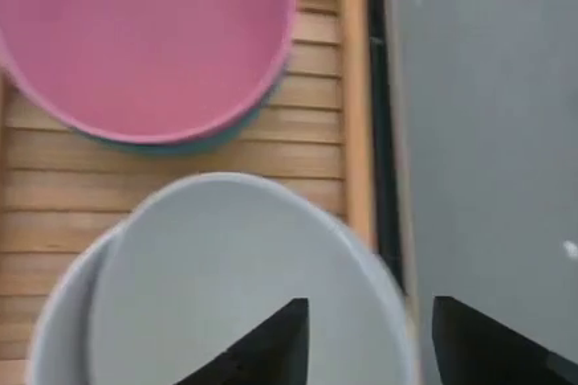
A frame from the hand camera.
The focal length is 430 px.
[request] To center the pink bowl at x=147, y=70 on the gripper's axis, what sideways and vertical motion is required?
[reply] Slide 11.8 cm to the left and 6.2 cm up.
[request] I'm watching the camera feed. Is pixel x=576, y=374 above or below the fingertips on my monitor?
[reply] In the image, pixel x=576, y=374 is below the fingertips.
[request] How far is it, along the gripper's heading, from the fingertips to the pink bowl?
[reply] About 17.5 cm, forward only.
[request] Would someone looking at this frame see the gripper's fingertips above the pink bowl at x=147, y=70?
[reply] No.
